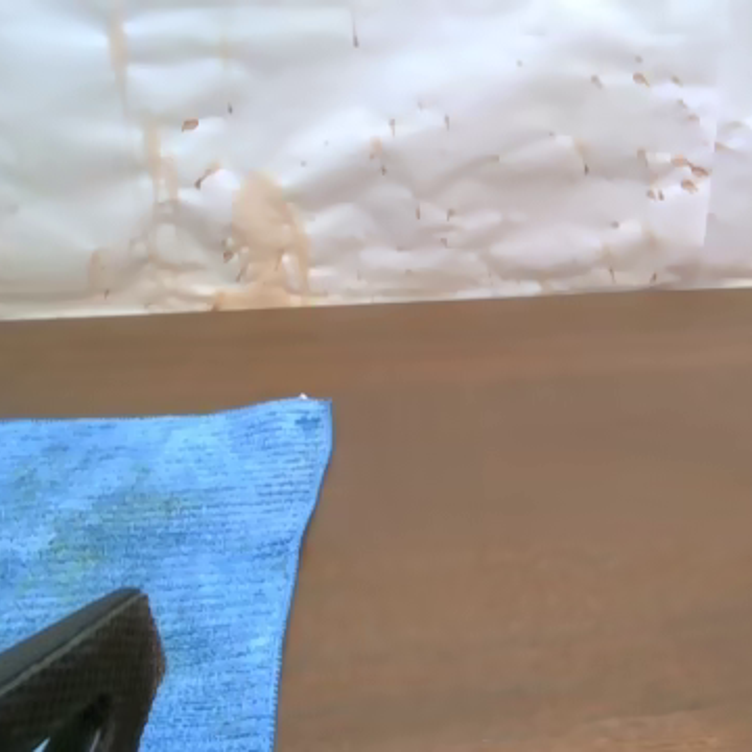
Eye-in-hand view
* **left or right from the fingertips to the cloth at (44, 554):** left
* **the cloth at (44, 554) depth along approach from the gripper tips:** 18.1 centimetres
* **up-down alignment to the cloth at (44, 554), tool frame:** 15.9 centimetres down
